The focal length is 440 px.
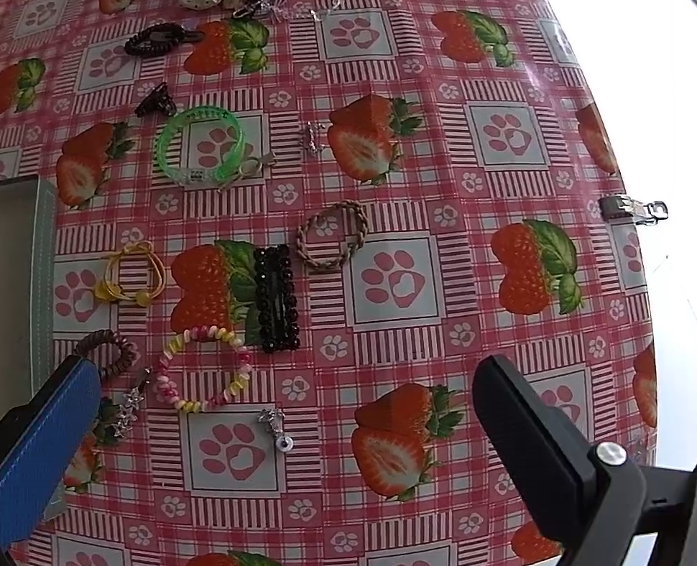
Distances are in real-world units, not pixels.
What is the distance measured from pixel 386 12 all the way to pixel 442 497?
0.45m

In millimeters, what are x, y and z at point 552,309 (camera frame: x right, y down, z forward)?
(170, 26, 340)

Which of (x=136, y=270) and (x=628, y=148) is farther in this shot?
(x=628, y=148)

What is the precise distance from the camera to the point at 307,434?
30.9 centimetres

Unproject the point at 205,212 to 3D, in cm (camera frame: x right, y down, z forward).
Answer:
(-11.4, -5.5, 33.8)

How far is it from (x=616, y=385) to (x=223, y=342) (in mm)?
333

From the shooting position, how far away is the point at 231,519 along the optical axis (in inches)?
11.45

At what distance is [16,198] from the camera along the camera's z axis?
31.5 centimetres

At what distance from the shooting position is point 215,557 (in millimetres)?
282

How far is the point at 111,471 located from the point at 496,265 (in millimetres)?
346

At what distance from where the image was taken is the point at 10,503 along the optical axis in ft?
0.20

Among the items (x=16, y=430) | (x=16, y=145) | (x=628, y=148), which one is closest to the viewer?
(x=16, y=430)

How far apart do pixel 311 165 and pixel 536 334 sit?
0.754 feet

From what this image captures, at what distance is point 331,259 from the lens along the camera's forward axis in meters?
0.34

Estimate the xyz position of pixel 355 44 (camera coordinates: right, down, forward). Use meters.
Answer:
(0.012, -0.228, 0.382)

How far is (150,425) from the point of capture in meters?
0.30

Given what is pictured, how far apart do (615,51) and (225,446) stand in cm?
156.5

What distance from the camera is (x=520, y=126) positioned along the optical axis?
37.4 cm

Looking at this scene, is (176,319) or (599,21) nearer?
(176,319)

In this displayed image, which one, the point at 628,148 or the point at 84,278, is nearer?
the point at 84,278

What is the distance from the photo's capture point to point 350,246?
1.095ft

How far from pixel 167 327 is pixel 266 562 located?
0.654 ft

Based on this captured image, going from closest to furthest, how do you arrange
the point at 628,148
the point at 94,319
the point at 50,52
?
the point at 94,319 < the point at 50,52 < the point at 628,148
